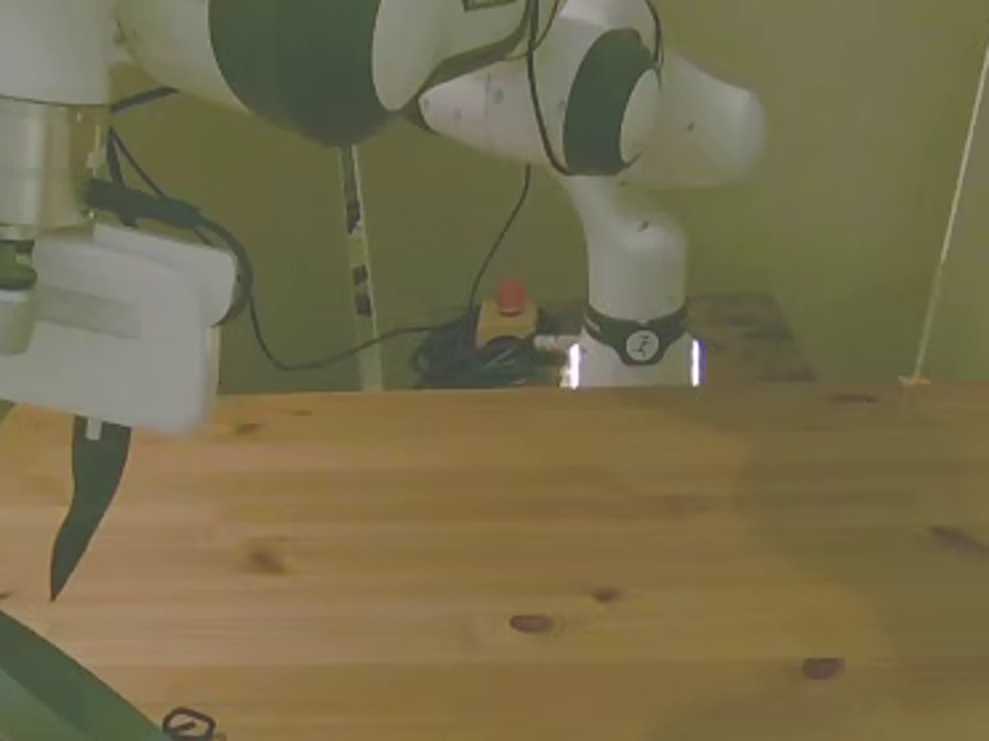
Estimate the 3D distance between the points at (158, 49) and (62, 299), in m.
0.108
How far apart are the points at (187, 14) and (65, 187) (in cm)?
8.1
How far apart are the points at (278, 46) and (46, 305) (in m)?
0.139
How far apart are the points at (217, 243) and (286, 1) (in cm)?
9.7
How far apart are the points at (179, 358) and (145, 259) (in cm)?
4.1
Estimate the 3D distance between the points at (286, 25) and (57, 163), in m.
0.100
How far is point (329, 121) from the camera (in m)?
0.410
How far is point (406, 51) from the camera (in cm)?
40.5
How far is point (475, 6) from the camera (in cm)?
47.8
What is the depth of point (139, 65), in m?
0.438
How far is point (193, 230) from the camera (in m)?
0.416
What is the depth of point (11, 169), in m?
0.375
